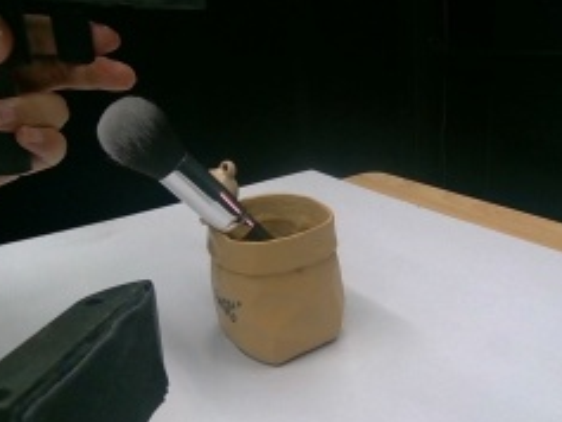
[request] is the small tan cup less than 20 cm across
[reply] yes
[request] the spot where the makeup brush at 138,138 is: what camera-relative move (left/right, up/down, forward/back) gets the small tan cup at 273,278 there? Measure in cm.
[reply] 5.6 cm left, 6.5 cm up, 3.6 cm back
